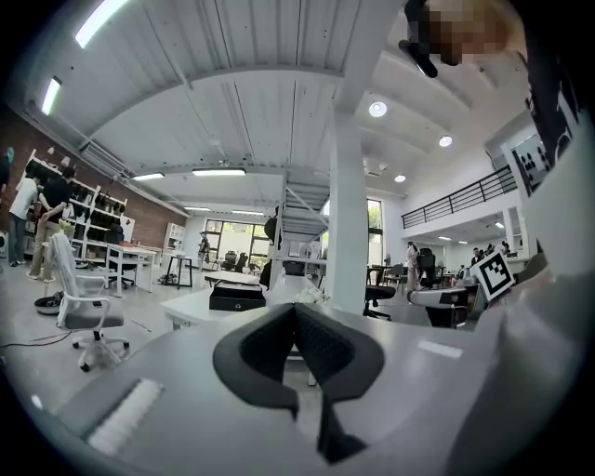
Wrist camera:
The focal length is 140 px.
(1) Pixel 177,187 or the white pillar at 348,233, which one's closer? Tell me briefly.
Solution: Going with the white pillar at 348,233.
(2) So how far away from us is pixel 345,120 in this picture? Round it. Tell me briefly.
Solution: Looks like 122 cm.
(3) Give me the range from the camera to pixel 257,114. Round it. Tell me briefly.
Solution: 164 cm.
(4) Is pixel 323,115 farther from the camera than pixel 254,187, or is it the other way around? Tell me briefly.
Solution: Pixel 254,187 is the more distant one.
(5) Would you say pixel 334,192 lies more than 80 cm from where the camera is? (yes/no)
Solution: Yes.
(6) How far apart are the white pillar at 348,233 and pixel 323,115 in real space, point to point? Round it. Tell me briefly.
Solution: Just about 178 cm.
